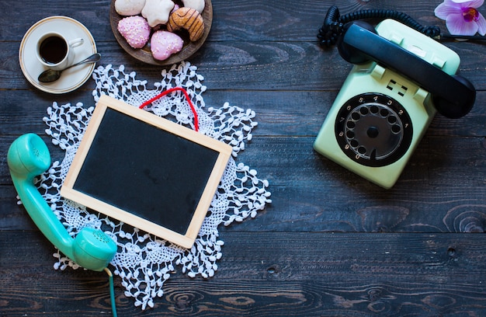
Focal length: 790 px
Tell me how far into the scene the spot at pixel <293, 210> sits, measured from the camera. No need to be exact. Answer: 4 ft
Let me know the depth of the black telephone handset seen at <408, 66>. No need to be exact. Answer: 4 ft
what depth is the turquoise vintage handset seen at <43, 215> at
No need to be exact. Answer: 4 ft
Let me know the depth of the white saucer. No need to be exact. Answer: 4 ft
